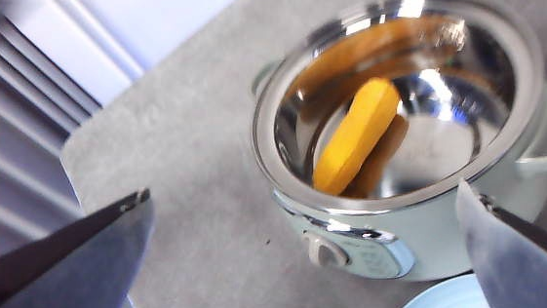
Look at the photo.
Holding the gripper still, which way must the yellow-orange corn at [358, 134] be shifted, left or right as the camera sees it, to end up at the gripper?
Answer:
left
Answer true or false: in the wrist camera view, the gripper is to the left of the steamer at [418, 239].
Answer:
true
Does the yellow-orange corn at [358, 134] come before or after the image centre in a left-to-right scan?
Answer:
after
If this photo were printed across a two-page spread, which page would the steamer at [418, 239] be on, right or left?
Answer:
right
